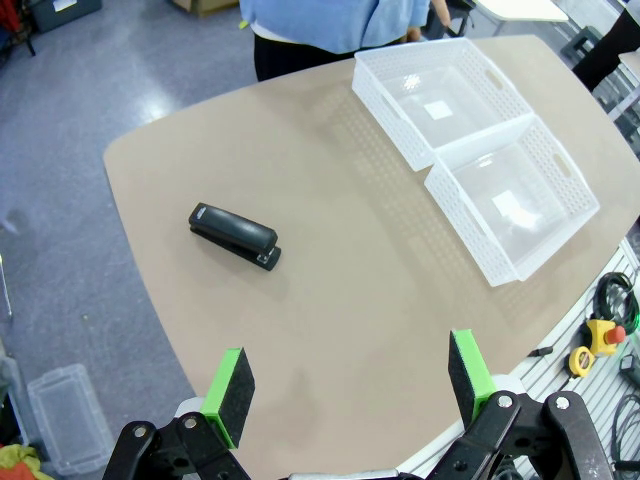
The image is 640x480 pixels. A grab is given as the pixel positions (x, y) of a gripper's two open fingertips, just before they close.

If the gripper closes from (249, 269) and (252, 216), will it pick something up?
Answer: Yes

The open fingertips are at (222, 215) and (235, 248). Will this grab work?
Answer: No

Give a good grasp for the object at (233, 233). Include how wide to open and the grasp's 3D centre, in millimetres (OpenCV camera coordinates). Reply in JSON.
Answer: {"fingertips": [[223, 256], [240, 210]], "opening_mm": 63, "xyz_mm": [-109, -16, 432]}

